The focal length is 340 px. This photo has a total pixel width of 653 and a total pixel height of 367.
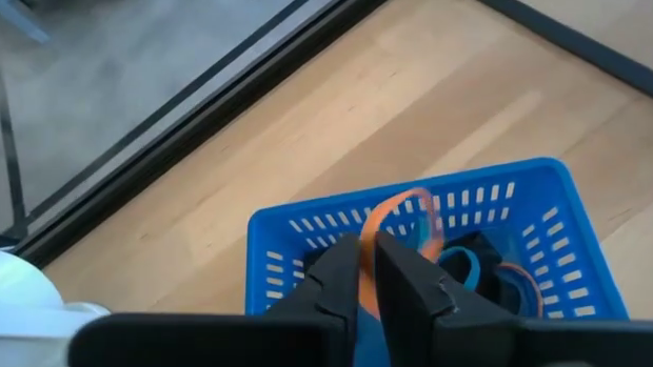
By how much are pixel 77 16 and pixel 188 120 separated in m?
2.77

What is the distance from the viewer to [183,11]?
1.96 m

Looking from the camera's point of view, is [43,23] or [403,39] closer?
[403,39]

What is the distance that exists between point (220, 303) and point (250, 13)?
1.85m

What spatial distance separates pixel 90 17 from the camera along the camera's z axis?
2.25 meters

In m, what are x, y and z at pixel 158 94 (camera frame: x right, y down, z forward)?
(-0.846, -0.451, 1.729)

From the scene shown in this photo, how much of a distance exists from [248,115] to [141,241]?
13.4 centimetres

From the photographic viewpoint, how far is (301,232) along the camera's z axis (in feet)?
0.65

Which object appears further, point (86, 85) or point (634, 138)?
point (86, 85)

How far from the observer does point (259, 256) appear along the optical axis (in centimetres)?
17.8

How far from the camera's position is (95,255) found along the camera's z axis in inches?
11.15

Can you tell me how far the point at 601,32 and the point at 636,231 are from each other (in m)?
0.14

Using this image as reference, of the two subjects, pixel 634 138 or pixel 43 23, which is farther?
pixel 43 23

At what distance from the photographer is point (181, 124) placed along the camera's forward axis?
28.8 centimetres

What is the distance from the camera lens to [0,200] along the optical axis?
1.77 meters

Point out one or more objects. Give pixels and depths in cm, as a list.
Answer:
- blue tray [519,207]: 17.4 cm

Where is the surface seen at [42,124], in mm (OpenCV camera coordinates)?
(-1591, -330, 1924)

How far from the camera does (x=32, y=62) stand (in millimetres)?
2247
